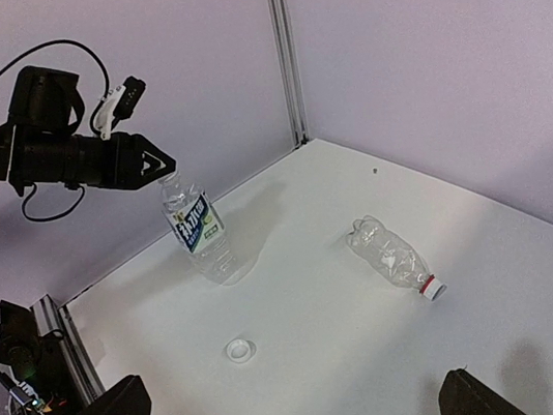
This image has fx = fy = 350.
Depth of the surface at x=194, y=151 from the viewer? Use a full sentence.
The surface at x=194, y=151 has a depth from the camera of 0.750 metres.

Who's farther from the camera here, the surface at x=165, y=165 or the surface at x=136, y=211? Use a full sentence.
Comparing the surface at x=136, y=211 and the surface at x=165, y=165, the more distant object is the surface at x=136, y=211.

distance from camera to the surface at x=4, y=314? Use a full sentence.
The range from the camera to the surface at x=4, y=314 is 0.368 metres.

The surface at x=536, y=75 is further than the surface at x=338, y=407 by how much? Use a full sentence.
The distance from the camera to the surface at x=536, y=75 minus the distance to the surface at x=338, y=407 comes out to 0.055 metres.

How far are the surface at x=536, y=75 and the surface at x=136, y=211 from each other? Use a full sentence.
The surface at x=136, y=211 lies at a distance from the surface at x=536, y=75 of about 0.781 metres.

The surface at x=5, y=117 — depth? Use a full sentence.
The distance from the camera to the surface at x=5, y=117 is 0.455 metres.

